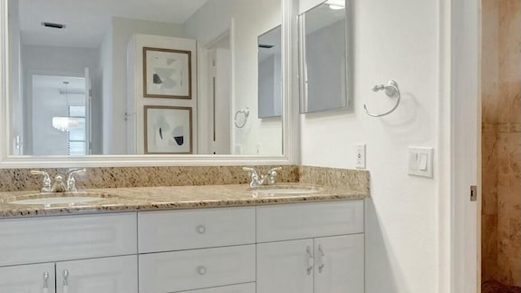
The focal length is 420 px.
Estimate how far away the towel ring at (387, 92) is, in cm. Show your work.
Edges: (382, 82), (382, 118)
Actual span ≈ 14.6 cm
Span in pixels = 118 - 82 = 36 px
Depth = focal length · actual span / span in pixels = 420 · 14.6 / 36 = 170.3 cm
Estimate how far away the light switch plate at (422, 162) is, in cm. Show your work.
Edges: (420, 147), (420, 177)
Actual span ≈ 11.4 cm
Span in pixels = 177 - 147 = 30 px
Depth = focal length · actual span / span in pixels = 420 · 11.4 / 30 = 159.6 cm
